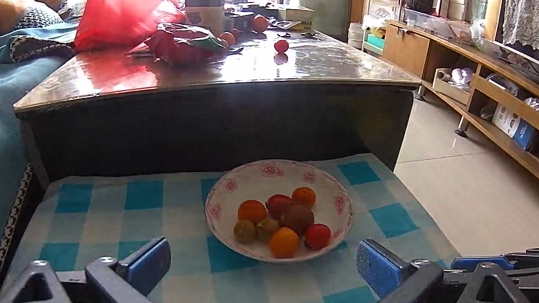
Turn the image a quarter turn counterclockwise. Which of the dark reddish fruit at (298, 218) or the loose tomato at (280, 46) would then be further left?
the loose tomato

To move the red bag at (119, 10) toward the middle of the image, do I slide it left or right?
right

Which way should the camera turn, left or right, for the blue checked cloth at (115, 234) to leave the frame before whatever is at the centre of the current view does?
right

